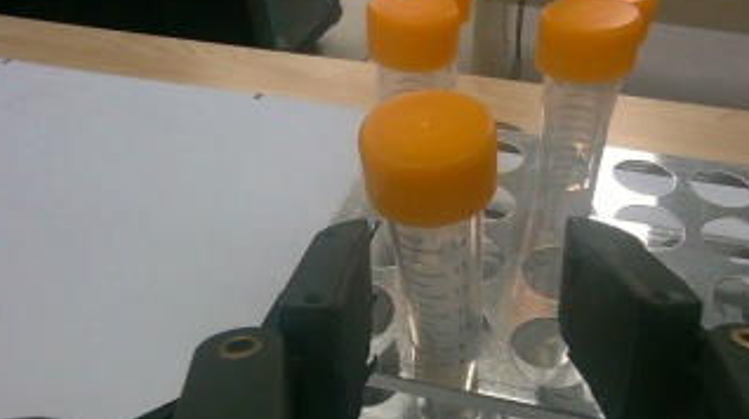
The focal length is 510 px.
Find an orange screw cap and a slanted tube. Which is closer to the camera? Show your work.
Orange screw cap: pixel (587, 24), depth ≈ 10.4 cm
Slanted tube: pixel (429, 130), depth ≈ 7.5 cm
Depths: 7.5 < 10.4
Answer: slanted tube
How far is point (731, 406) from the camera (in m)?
0.06
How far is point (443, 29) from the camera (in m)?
0.11
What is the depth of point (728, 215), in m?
0.14
